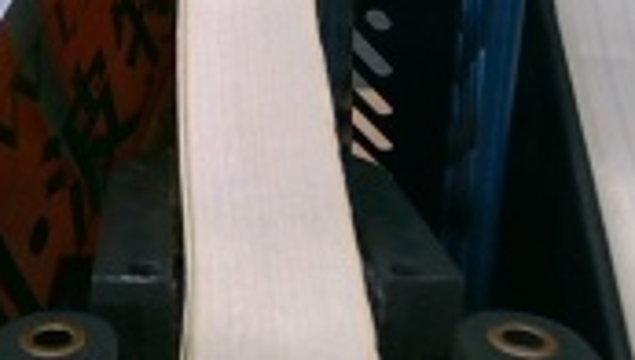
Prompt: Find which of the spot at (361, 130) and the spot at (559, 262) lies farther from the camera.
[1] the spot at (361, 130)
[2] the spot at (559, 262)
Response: [1]

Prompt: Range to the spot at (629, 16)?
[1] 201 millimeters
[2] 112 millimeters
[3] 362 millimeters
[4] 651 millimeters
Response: [2]

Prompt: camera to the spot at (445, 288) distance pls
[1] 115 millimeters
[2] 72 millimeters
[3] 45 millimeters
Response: [2]

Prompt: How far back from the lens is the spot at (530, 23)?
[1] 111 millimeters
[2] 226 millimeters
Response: [1]

